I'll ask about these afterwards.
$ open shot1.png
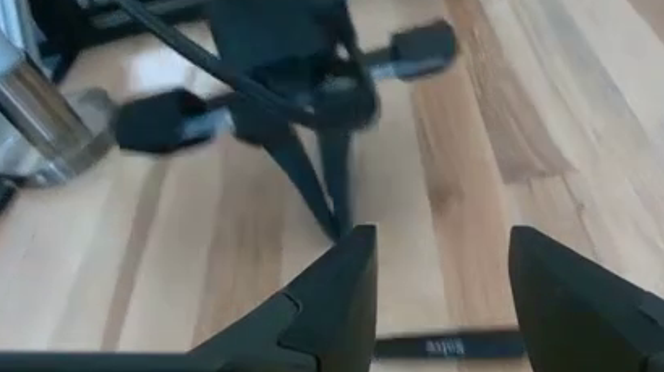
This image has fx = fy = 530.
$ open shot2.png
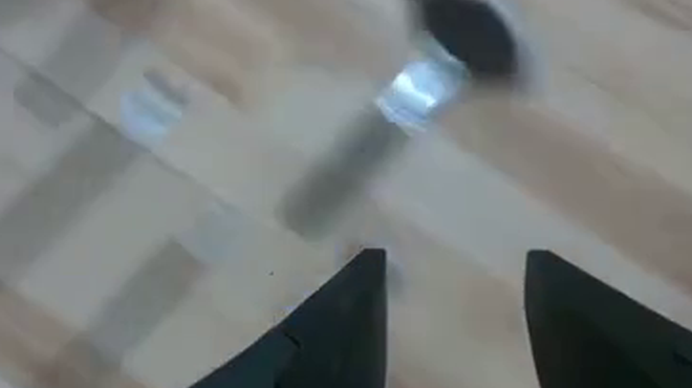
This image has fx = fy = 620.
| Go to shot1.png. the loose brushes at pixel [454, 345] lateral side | Right. |
